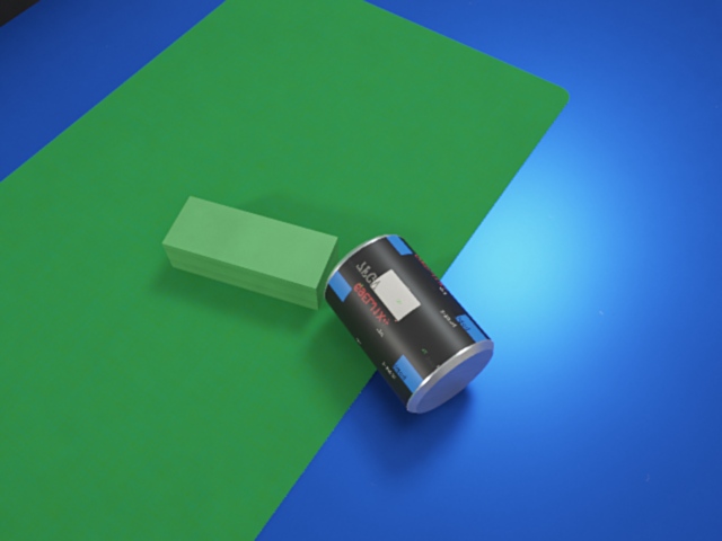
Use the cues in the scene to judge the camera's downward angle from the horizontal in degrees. 59
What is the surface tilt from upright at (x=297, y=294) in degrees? 0
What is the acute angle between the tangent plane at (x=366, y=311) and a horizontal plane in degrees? 47
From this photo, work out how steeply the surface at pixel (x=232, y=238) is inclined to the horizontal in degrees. 0
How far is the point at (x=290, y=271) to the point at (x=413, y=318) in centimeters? 11
